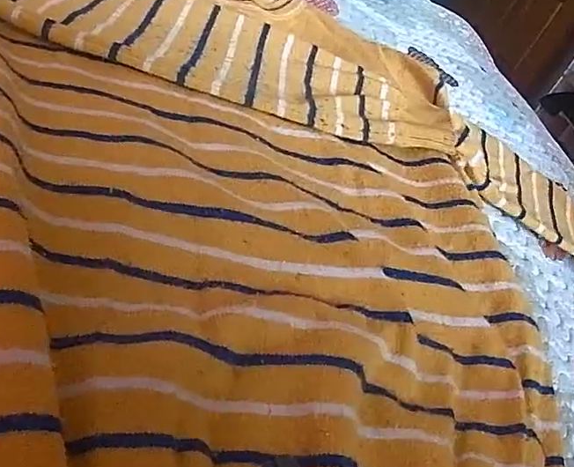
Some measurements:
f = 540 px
Input: Say the depth of the surface at 163,64. (in mm) A rough figure will do.
Output: 320
Input: Which of these two is further from the camera: the surface at 91,315, the surface at 522,444?
Output: surface at 522,444
Input: what is distance of the surface at 128,350 to the camera
(in mm) A rough figure will do.
Output: 174
Input: How far do you reckon the surface at 509,418 is from the surface at 334,315? (in mm) A rough figure will do.
Output: 111
Input: How far is the surface at 522,444 located from the surface at 163,64? (in mm) A rough figure will do.
Output: 291
Input: Which is farther from the spot the photo was taken from, the surface at 334,315 or the surface at 63,295?
Output: surface at 334,315
